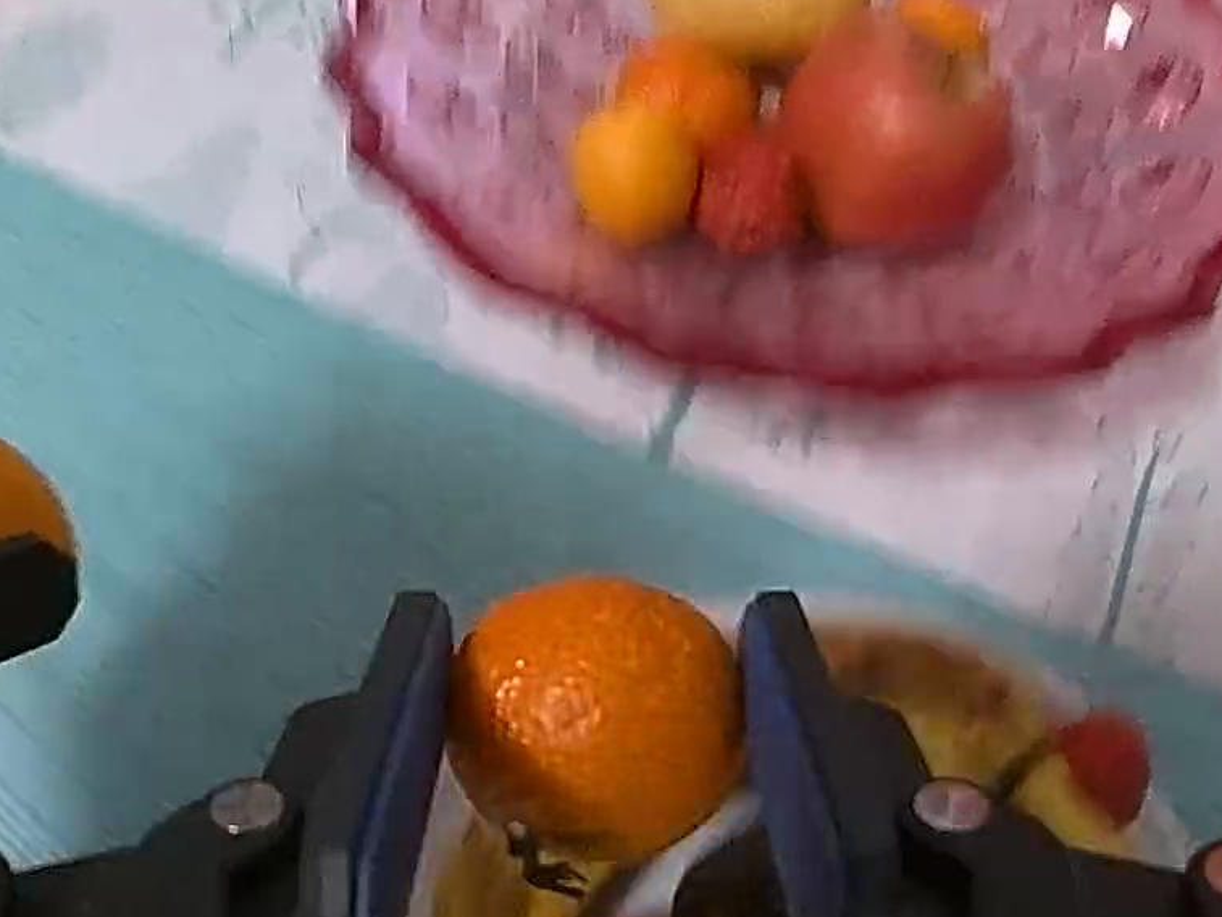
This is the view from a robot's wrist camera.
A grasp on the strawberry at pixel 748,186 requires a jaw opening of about 0.027m.
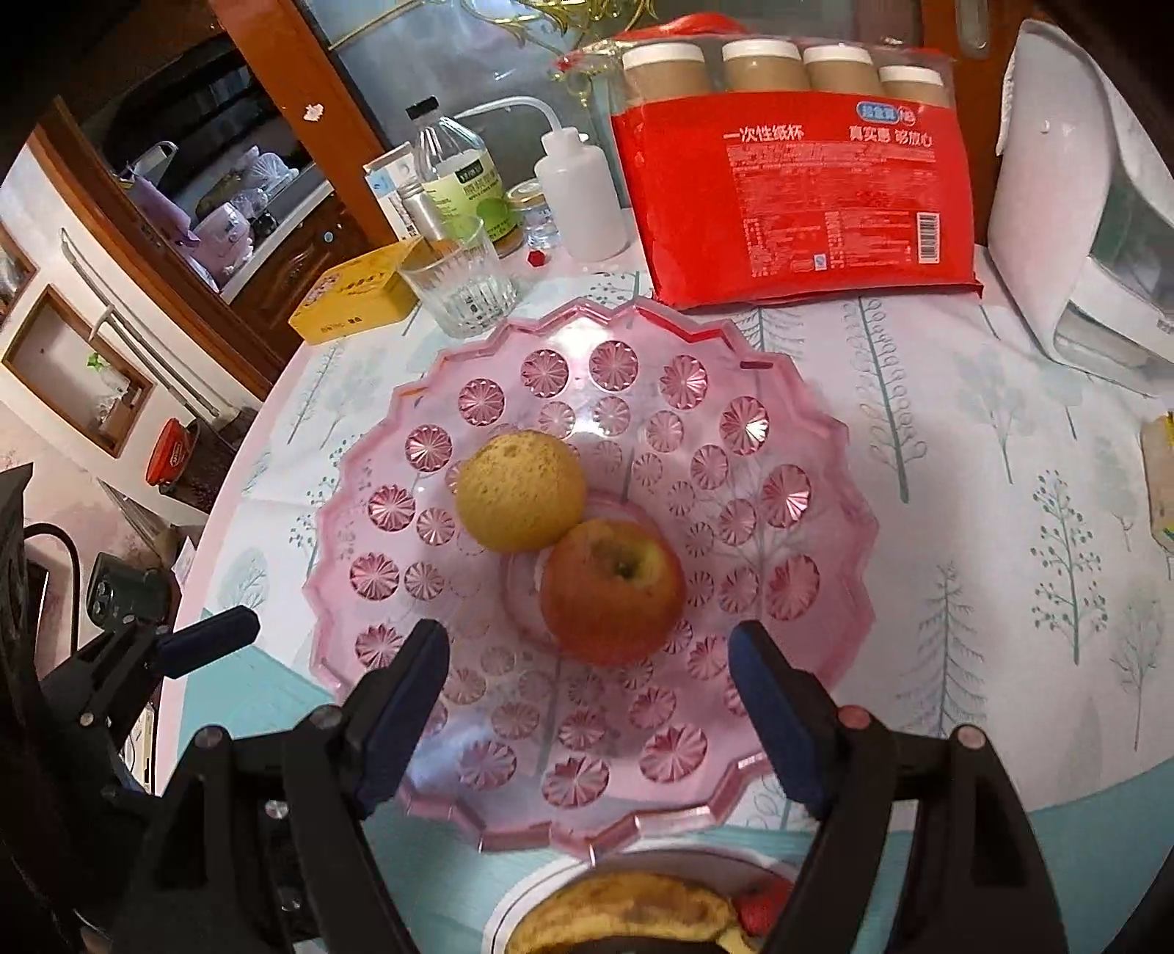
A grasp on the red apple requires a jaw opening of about 0.062m.
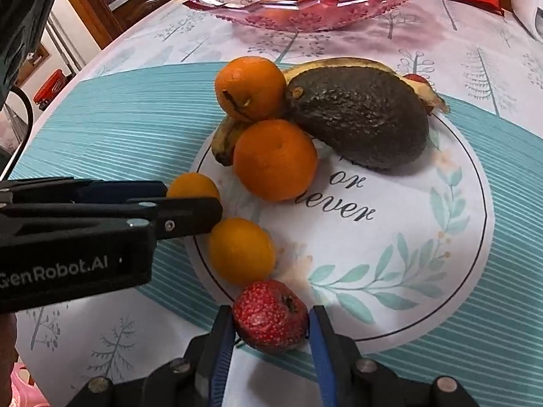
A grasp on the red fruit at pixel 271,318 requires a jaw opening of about 0.032m.
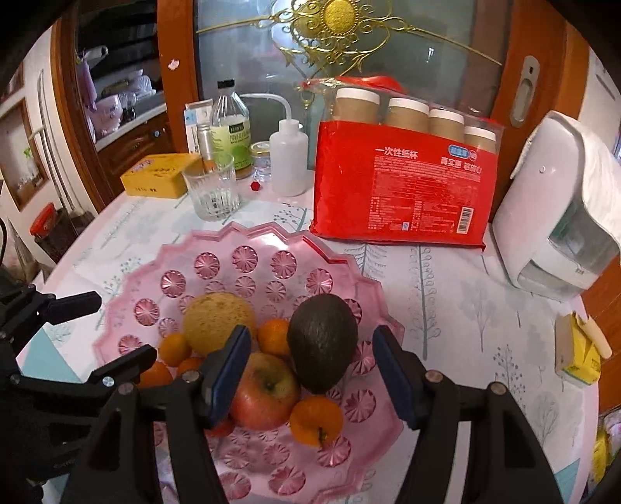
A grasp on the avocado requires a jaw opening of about 0.053m.
